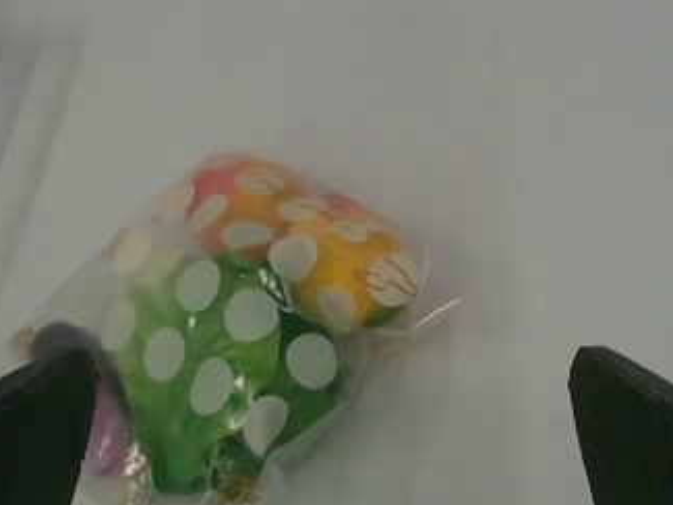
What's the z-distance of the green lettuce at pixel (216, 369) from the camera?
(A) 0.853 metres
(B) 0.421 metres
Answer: (B)
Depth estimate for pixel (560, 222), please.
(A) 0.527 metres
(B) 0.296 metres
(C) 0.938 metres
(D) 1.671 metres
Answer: (A)
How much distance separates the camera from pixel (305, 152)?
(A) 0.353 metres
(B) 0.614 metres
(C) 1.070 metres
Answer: (B)
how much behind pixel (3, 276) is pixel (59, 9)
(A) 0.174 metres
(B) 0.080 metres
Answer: (A)
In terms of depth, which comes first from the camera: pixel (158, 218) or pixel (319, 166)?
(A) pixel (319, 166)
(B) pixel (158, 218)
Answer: (B)
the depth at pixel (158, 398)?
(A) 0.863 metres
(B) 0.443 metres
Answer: (B)
